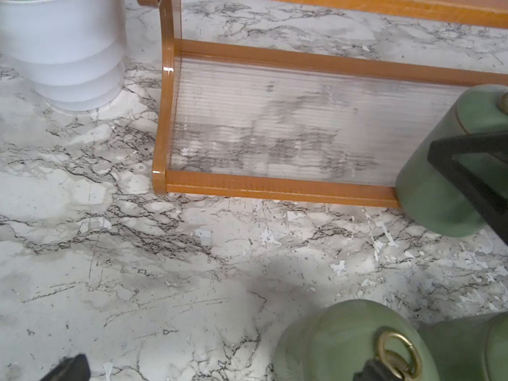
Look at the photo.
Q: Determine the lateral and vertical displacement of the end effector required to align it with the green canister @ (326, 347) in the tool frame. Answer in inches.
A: Right by 2.3 inches; down by 1.7 inches.
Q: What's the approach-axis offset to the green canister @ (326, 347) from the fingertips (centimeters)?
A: 4.3 centimeters.
